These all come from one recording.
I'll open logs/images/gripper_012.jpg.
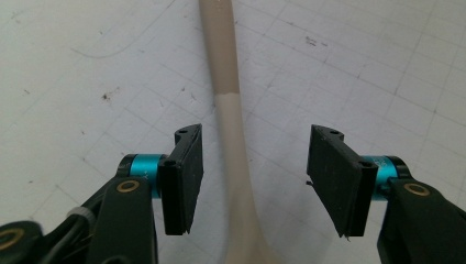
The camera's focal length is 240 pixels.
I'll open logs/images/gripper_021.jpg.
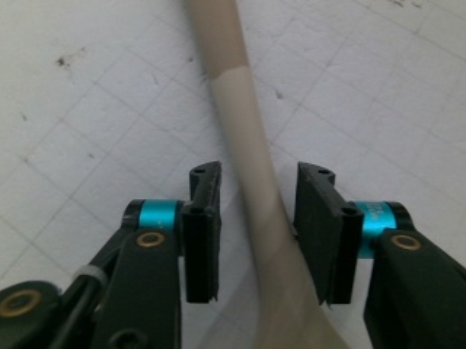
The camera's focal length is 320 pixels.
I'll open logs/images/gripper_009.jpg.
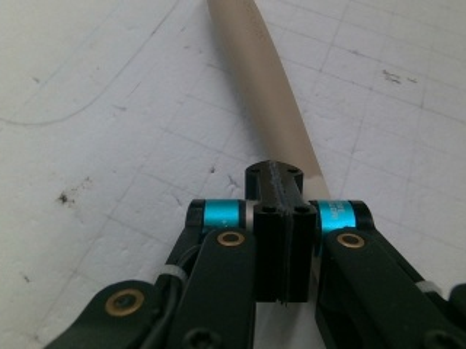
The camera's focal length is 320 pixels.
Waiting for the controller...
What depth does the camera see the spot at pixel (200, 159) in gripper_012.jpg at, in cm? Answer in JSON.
{"estimate_cm": 9.6}
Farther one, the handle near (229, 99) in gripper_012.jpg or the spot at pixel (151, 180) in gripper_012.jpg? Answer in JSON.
{"estimate": "handle near (229, 99) in gripper_012.jpg"}
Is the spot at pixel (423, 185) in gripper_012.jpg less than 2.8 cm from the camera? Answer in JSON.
{"estimate": false}
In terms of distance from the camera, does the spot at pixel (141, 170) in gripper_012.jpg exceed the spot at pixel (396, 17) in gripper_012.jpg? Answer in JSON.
{"estimate": false}
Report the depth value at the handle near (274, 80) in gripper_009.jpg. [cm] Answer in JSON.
{"estimate_cm": 10.6}
